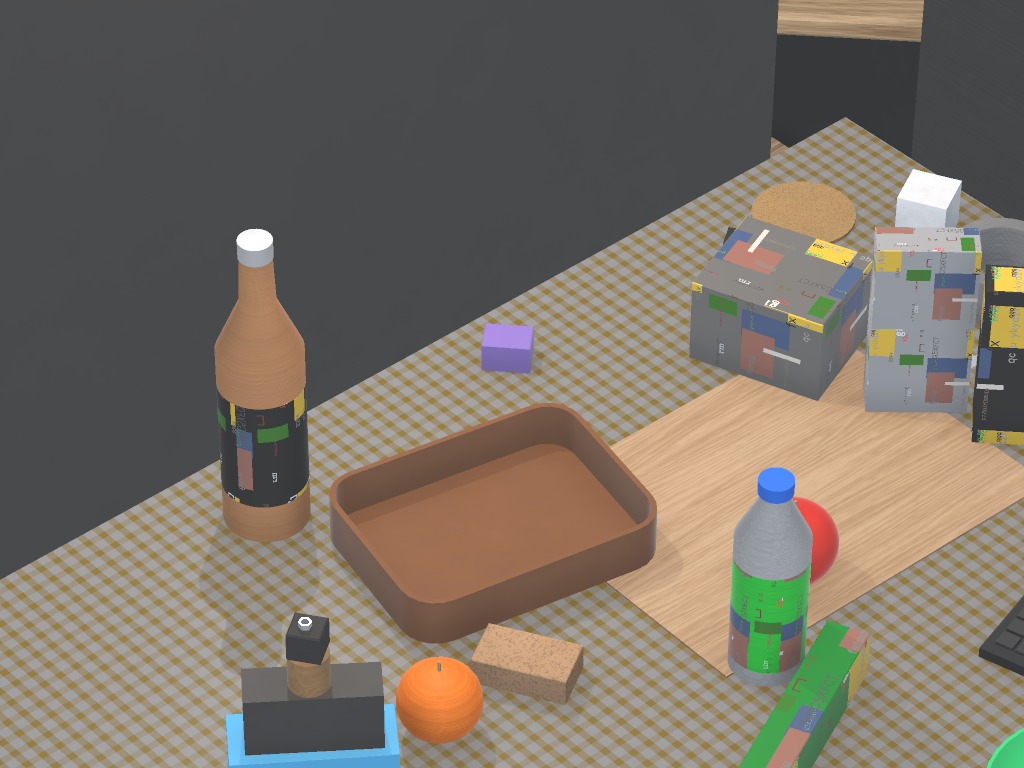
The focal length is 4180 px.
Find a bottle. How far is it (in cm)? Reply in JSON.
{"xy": [262, 405], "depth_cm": 351.1}
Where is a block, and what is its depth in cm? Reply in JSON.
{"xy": [507, 348], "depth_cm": 377.0}
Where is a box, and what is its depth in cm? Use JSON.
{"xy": [527, 663], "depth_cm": 345.6}
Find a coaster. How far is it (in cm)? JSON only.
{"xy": [807, 210], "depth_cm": 396.8}
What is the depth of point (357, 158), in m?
3.794
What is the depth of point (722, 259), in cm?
377.0
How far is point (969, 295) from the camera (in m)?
3.656
